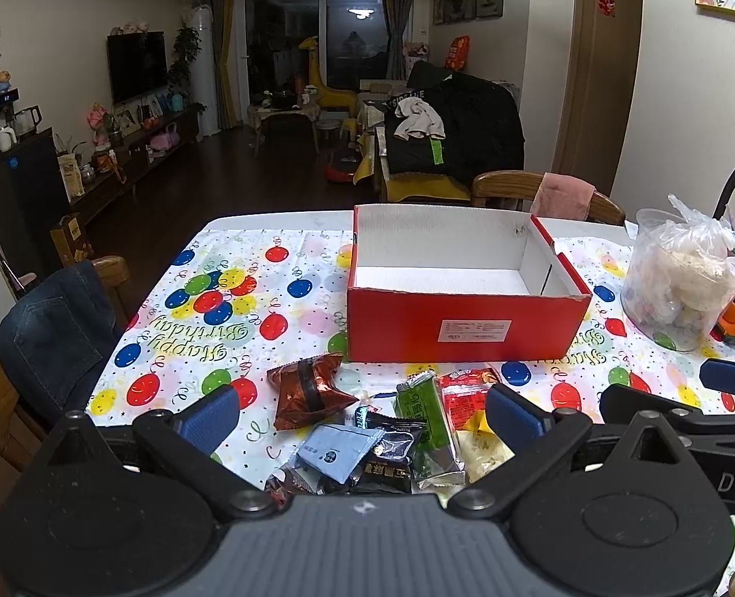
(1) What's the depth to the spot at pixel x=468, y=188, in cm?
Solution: 214.3 cm.
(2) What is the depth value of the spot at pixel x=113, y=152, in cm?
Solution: 243.5 cm.
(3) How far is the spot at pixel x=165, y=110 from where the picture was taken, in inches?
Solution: 137.2 in.
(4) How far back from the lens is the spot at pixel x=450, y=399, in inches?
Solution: 14.9 in.
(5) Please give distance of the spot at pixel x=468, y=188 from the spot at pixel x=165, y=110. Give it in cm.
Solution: 347.9 cm.
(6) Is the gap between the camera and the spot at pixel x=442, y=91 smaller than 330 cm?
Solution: Yes.
